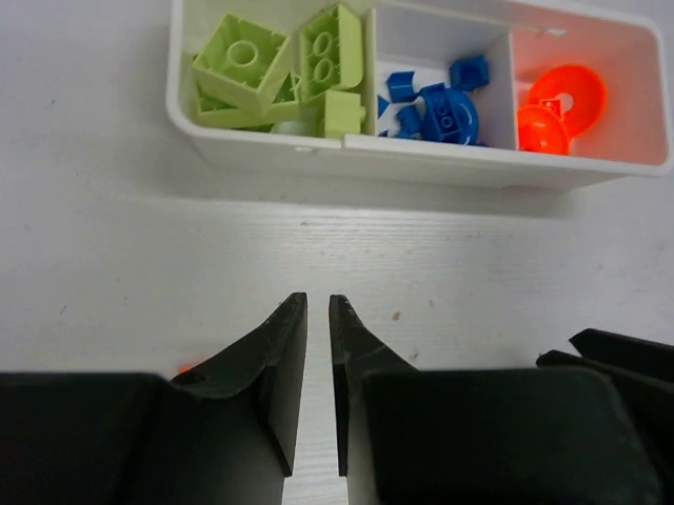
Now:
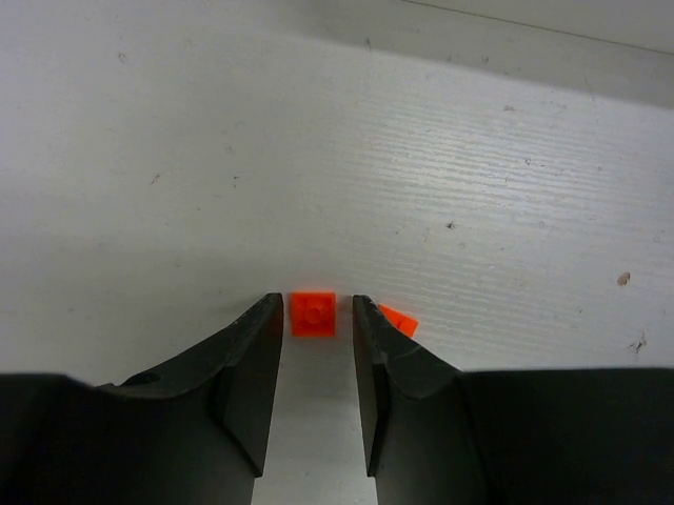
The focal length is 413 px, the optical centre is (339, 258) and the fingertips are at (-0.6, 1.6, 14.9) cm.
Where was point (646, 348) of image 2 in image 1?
[419, 356]
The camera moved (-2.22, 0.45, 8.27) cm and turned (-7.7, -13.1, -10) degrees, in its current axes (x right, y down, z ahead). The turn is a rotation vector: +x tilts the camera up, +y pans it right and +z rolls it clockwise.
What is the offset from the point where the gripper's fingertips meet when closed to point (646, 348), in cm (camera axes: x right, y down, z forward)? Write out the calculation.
In image 1: (419, 356)
Lens distortion: small
Corrected for the turn = (419, 356) rotated by (7.7, 13.1, 10) degrees = (505, 325)
Disparity in x = 505 - 646 = -141 px
Pixels from centre = 505 - 339 = 166 px
Depth = (focal length * move right - pixels from centre * move ahead) / disparity = (413 * (-2.22) - 166 * 8.27) / (-141) = (-916.86 - 1372.82) / (-141) = -2289.68 / (-141) = 16.2 cm
Right of the camera ≈ 12.2 cm
Down from the camera ≈ 3.6 cm
Offset = (right, down, depth) - fingertips = (12.2, 3.6, 16.2) - (-0.6, 1.6, 14.9) = (12.8, 2.0, 1.3) cm
Between the fingers? no
